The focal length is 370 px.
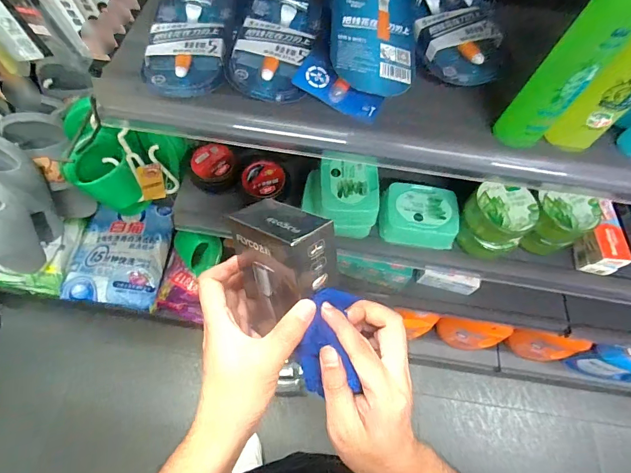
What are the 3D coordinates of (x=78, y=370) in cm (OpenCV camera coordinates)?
(-84.5, 47.4, 132.5)

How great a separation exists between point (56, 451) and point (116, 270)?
0.66 m

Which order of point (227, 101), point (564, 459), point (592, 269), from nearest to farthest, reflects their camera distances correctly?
point (227, 101), point (592, 269), point (564, 459)

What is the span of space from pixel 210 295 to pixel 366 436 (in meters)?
0.15

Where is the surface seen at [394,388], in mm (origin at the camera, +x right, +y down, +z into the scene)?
(56, 106, 267)

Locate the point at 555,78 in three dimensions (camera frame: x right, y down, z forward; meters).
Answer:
(0.205, -0.136, 0.309)

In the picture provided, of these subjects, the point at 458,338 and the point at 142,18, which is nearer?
the point at 142,18

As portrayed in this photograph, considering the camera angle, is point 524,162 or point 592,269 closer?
point 524,162

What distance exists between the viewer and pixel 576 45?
283mm

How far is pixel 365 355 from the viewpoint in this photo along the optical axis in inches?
10.44

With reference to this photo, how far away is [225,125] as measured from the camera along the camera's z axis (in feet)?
1.38

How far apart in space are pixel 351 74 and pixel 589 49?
0.653 ft

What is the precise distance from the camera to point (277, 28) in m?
0.40

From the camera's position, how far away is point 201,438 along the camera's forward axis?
266 mm

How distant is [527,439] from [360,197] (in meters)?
1.19

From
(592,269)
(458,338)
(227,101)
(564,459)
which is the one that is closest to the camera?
(227,101)

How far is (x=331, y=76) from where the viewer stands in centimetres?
39.2

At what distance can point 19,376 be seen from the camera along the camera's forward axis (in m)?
1.34

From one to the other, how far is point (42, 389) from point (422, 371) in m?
1.34

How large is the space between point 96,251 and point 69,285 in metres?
0.13

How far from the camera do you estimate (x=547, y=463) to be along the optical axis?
1.25 m

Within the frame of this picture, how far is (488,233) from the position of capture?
584mm

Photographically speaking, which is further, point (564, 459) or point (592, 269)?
point (564, 459)
